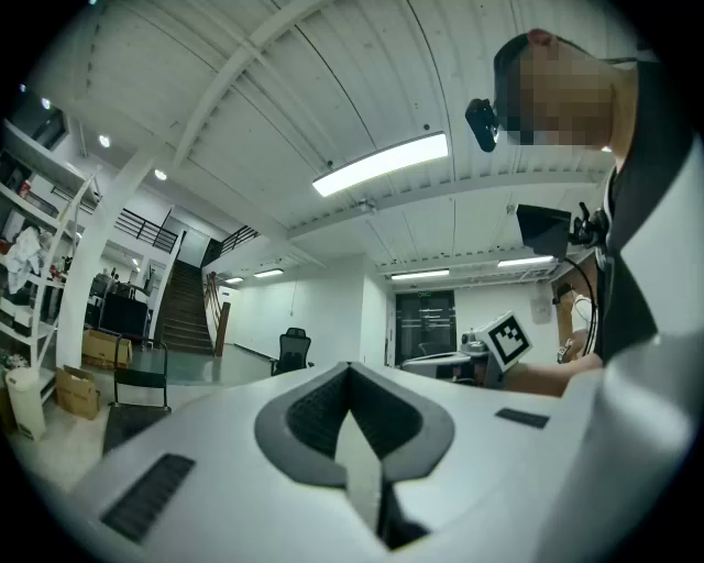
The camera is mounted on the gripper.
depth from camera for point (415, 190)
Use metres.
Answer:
~1.797 metres
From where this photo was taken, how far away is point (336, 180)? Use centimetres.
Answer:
~135.3 centimetres
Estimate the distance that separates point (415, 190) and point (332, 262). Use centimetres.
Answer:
~240.3 centimetres
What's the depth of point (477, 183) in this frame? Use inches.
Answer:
~56.7 inches
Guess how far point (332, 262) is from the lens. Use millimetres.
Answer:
~3784 millimetres
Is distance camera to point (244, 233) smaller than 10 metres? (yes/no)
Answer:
yes
